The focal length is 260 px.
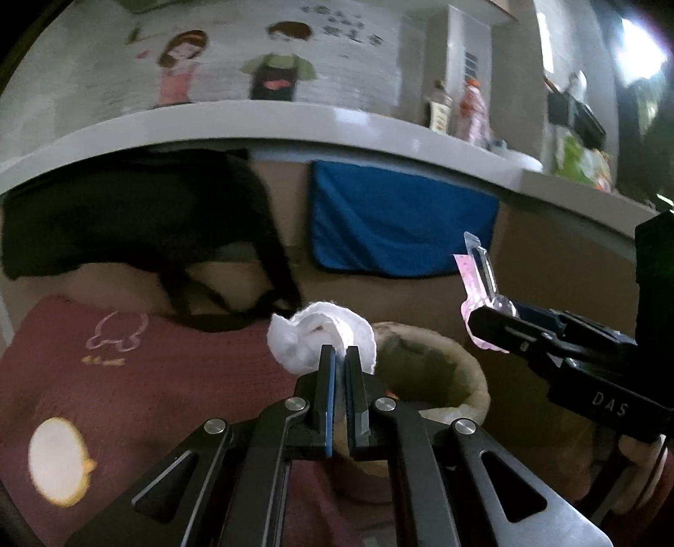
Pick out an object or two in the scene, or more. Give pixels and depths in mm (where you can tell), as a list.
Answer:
- black bag (127, 211): 267 mm
- wrapper (476, 278): 173 mm
- woven trash basket (468, 370): 355 mm
- blue cloth (400, 219): 390 mm
- maroon mat (127, 379): 240 mm
- crumpled white tissue (320, 337)

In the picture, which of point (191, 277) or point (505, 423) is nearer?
point (191, 277)

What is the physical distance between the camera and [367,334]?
0.438 feet

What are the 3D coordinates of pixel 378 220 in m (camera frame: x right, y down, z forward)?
(0.061, -0.097, 0.383)

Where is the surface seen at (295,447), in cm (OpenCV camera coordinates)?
(-1.3, 4.9, 6.6)

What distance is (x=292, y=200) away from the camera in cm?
35.3

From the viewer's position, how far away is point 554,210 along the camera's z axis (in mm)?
337

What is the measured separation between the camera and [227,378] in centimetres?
29.1

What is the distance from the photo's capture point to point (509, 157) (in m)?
0.454

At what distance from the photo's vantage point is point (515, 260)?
0.438 meters

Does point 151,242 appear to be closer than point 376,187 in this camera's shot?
Yes

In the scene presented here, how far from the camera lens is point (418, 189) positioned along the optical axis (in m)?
0.375

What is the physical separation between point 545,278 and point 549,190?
163mm

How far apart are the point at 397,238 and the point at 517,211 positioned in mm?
284

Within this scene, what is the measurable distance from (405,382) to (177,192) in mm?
484

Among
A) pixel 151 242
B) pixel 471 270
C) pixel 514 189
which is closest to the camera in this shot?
pixel 471 270

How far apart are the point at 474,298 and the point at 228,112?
0.339m

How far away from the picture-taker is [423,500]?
40mm
